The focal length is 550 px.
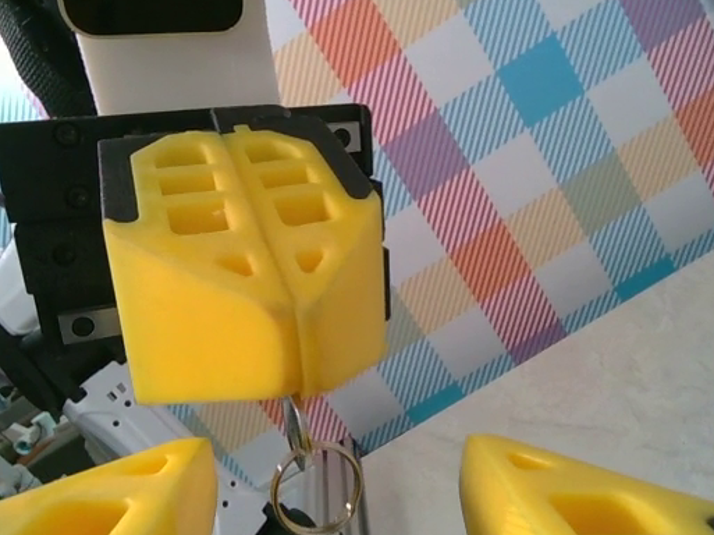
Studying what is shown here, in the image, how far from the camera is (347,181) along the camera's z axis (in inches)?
4.28

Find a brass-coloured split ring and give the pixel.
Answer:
(318, 492)

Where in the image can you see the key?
(294, 411)

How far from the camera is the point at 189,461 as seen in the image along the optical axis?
0.081 m

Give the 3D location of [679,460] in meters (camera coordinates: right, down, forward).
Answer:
(0.278, 0.166, 0.487)

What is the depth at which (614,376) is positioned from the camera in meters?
0.619

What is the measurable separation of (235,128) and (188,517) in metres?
0.081

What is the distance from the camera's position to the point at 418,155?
0.725 meters

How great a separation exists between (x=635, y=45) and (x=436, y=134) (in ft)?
0.912

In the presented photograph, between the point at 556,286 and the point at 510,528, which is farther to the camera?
the point at 556,286

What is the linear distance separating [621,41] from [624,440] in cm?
49.5

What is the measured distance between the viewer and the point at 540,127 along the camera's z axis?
730 mm

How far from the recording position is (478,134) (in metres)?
0.725

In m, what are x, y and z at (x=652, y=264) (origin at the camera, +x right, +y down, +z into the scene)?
(0.416, -0.005, 0.791)

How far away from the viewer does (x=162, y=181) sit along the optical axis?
102 millimetres

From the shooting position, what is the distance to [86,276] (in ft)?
0.462

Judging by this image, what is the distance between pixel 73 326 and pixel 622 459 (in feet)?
1.705

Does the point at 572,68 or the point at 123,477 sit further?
the point at 572,68
